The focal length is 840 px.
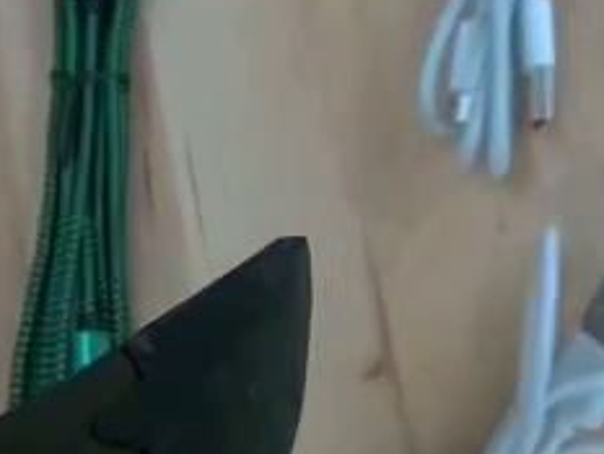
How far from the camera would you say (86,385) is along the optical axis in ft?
0.24

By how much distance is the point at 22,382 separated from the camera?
8.49 inches

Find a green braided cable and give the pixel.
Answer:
[81, 120]

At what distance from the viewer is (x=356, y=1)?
0.21m

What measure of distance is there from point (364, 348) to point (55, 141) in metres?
0.09

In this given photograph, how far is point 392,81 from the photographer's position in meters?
0.21

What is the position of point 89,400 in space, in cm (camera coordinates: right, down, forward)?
(-1.6, 1.3, 6.9)

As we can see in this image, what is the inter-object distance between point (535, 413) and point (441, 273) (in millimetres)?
39

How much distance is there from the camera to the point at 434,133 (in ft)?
0.67

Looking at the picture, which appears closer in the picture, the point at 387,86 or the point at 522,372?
the point at 522,372

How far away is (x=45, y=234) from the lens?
0.723 ft

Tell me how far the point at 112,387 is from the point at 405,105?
149 millimetres

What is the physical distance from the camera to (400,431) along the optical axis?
0.651ft

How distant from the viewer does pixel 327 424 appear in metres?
0.20

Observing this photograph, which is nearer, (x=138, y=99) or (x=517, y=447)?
(x=517, y=447)

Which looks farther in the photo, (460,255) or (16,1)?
(16,1)

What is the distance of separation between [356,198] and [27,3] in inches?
4.53

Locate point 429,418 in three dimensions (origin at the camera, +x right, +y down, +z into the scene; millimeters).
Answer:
(30, 44, 197)
